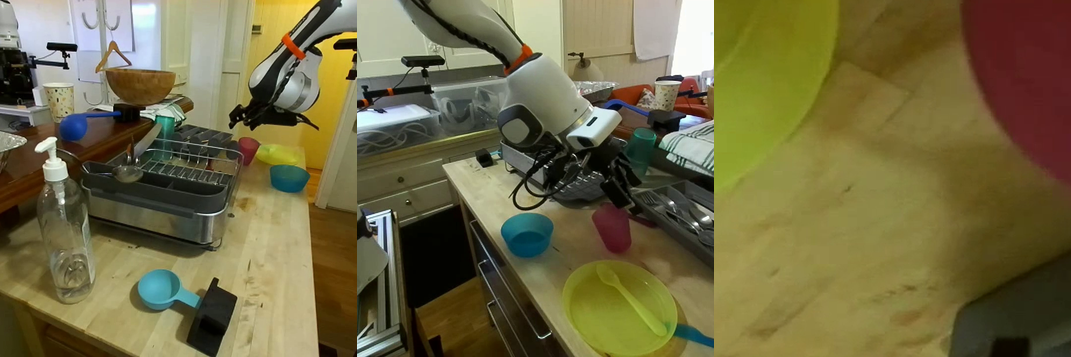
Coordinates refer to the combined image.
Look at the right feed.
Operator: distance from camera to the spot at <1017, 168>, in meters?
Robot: Roughly 0.299 m.
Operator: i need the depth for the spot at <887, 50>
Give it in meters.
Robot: Roughly 0.258 m.
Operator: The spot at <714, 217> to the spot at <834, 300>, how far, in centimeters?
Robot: Roughly 7.0 cm.
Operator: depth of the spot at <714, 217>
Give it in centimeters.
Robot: Roughly 32.2 cm.
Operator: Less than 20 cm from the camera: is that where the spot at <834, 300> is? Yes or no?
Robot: No.
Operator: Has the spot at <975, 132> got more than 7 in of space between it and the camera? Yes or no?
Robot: Yes.
